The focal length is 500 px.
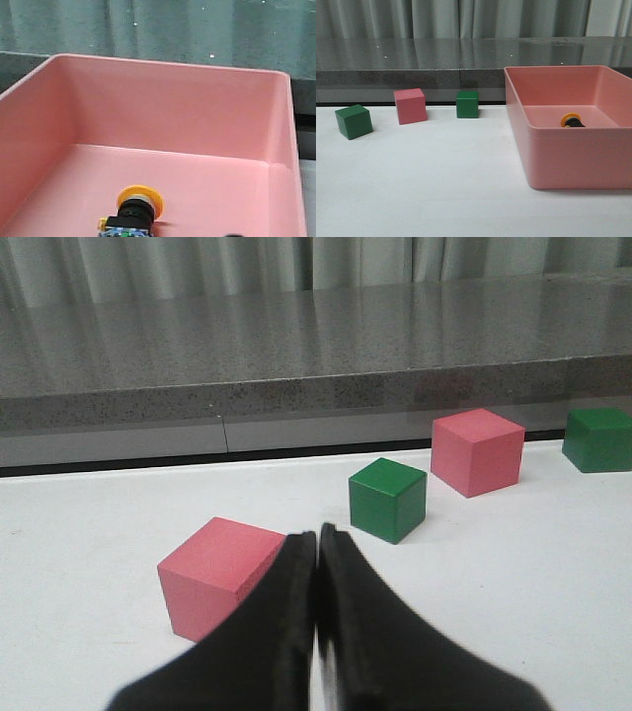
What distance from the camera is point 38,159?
1.593ft

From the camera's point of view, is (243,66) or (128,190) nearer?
(128,190)

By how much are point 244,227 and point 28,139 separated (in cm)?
20.7

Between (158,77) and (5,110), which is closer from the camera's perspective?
(5,110)

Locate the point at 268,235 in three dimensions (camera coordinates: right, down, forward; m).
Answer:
(0.093, 0.099, 0.416)

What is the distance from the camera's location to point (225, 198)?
1.535 feet

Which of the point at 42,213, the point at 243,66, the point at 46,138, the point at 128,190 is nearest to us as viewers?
the point at 128,190

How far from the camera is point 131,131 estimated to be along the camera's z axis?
0.55 metres

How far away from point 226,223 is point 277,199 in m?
0.06

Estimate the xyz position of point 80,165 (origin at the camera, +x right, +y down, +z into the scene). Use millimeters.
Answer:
(-77, 48, 521)

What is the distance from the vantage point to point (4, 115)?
42.7cm

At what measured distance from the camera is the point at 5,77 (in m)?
0.56

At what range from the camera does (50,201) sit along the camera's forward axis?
460mm

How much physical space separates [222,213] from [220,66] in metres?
0.15

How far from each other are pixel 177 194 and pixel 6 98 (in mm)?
170

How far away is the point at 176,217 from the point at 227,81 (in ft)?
0.50

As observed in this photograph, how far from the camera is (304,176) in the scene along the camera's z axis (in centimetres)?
51.1

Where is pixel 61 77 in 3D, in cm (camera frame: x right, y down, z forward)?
(-9.7, -4.1, 53.0)

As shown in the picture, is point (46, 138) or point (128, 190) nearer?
point (128, 190)

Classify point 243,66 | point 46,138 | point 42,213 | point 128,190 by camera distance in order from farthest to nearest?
point 243,66, point 46,138, point 42,213, point 128,190

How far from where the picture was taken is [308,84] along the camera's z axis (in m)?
0.51

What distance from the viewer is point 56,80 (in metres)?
0.52

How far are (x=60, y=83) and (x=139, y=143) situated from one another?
103 mm
